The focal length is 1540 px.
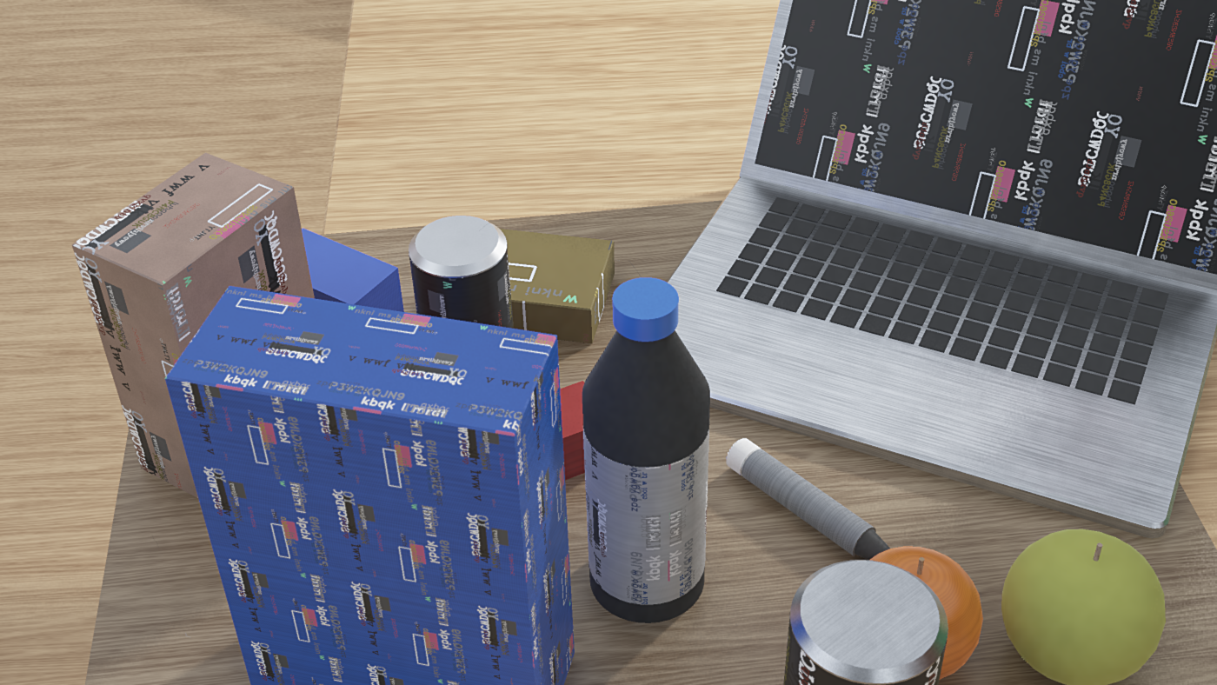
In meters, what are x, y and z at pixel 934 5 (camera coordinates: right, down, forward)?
(0.217, -0.224, 1.024)

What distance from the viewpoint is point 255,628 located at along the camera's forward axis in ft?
2.401

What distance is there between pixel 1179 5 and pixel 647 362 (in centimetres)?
48.6

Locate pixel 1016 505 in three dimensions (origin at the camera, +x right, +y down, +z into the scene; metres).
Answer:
(0.227, 0.091, 0.858)

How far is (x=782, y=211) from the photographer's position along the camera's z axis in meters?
1.049

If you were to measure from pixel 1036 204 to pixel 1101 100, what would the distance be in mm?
77

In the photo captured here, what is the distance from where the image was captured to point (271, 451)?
0.644 meters

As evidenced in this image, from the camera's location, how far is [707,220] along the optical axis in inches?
41.93

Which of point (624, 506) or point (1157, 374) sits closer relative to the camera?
point (624, 506)

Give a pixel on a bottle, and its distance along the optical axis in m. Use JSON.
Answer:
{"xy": [646, 461], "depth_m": 0.723}

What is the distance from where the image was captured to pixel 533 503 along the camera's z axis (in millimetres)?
649

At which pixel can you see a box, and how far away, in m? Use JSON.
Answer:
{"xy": [559, 282], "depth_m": 0.970}

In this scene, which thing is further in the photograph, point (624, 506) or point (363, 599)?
point (624, 506)

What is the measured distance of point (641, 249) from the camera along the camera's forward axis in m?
1.042

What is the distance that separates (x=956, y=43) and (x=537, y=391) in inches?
20.45

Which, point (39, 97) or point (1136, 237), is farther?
point (39, 97)

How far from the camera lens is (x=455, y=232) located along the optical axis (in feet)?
2.743

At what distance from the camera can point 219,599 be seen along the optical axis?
818 millimetres

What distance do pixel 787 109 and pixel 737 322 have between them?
0.187m
